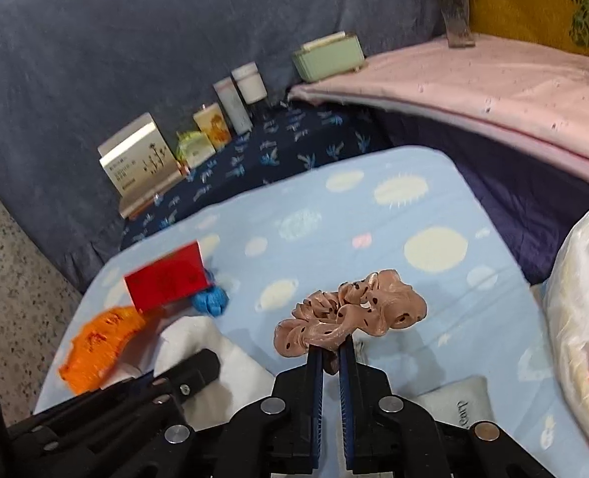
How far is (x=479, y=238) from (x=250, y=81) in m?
0.88

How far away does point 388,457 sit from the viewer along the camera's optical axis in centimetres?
5.8

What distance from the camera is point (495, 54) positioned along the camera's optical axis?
1.987ft

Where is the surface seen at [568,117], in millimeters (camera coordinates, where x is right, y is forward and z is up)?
(327, 246, 165)

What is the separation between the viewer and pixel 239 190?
67.8 cm

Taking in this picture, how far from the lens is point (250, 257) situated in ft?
1.12

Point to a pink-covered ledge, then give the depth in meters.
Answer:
(553, 103), 0.299 meters

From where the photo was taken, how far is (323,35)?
34.49 inches

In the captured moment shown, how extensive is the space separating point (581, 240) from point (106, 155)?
1083 mm

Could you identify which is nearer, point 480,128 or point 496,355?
point 496,355

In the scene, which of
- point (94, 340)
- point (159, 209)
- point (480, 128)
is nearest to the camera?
point (94, 340)

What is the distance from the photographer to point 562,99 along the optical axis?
30.3cm

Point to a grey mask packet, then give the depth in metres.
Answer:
(458, 407), 0.141 metres

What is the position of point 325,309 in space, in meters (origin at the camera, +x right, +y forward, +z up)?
(0.014, 0.142, -0.033)

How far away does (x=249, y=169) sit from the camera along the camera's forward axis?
671mm

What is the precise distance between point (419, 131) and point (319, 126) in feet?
0.79

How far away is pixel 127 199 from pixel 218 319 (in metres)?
0.71

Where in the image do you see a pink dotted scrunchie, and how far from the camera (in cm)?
(355, 315), 12.3 cm

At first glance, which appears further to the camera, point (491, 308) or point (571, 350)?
point (491, 308)

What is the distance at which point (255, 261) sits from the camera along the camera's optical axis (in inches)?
13.07
